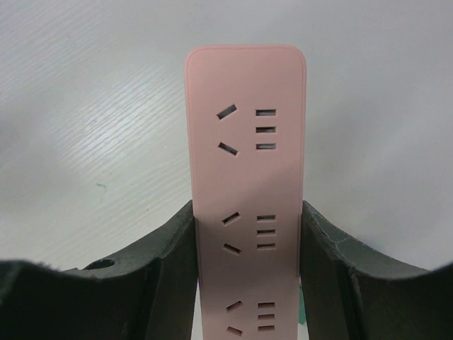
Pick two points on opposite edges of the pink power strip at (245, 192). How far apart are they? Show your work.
True size ≈ 4.2 cm
Edge pixels: (192, 192), (301, 192)
Apparent size = 301 − 192 = 109 px
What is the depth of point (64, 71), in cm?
28.1
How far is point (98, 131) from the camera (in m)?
0.29
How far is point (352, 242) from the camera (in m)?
0.09
